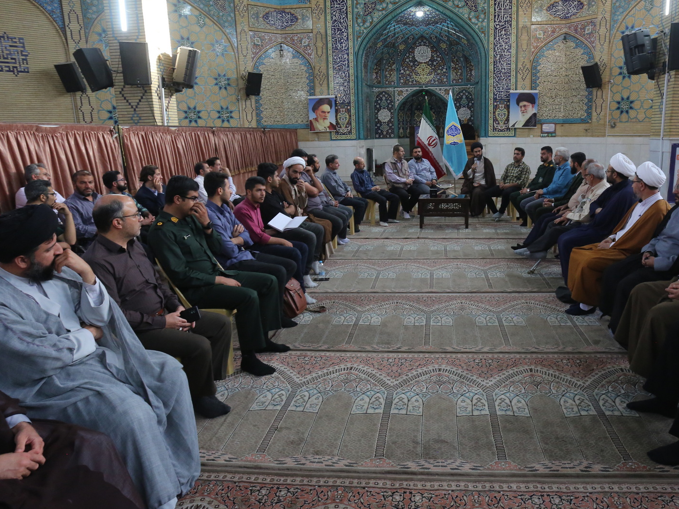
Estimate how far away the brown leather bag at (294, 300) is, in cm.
360.5
